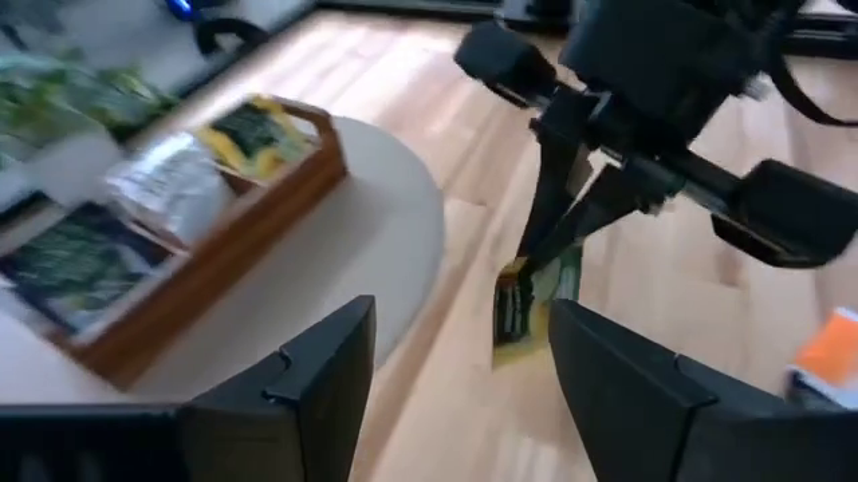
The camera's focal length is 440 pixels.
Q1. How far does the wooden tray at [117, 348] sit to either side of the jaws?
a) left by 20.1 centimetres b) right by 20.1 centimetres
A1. a)

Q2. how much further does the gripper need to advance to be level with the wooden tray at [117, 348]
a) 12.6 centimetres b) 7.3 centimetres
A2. a)

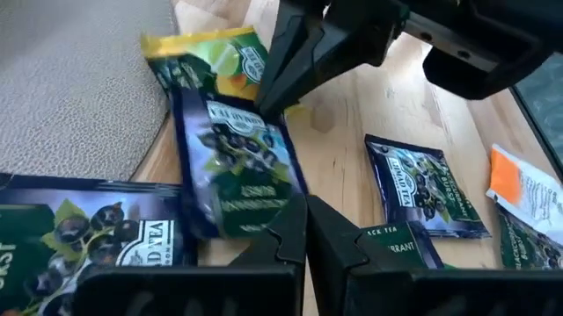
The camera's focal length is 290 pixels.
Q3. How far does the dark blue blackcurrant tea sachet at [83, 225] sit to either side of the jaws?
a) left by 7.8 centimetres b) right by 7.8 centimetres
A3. a)

